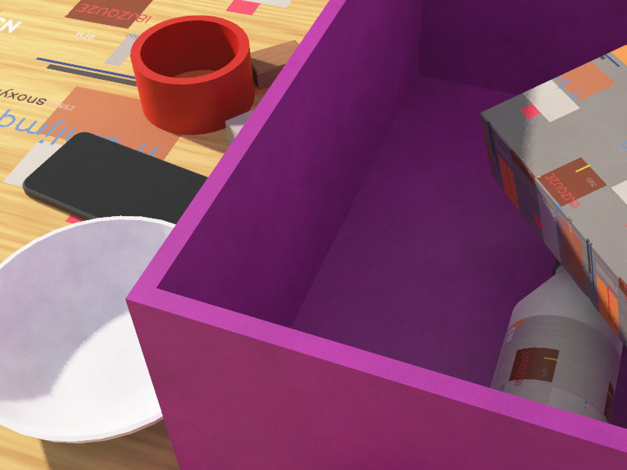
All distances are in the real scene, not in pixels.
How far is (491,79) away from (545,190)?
24.7 centimetres

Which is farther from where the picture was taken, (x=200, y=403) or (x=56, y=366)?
(x=56, y=366)

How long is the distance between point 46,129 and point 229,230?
0.336m

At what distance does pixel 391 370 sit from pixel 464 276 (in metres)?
0.254

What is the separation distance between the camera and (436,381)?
0.941 ft

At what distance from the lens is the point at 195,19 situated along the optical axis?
665 mm

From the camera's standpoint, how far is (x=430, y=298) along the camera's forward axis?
1.715 feet

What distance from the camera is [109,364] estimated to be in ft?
1.627

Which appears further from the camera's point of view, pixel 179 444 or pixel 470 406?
pixel 179 444

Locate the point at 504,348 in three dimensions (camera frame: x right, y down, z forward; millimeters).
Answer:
(102, 61, 446)

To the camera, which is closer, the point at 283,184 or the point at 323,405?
the point at 323,405

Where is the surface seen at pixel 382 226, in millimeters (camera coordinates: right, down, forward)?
(47, -6, 566)

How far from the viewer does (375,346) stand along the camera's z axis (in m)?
0.500

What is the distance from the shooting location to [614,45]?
0.599 metres

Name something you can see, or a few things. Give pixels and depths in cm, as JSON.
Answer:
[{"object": "bowl", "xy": [77, 332], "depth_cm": 51.3}, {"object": "phone", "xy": [112, 182], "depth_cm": 59.8}]

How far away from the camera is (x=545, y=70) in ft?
2.079

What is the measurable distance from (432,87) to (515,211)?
14.7 centimetres

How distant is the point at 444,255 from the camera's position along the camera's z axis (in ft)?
1.794
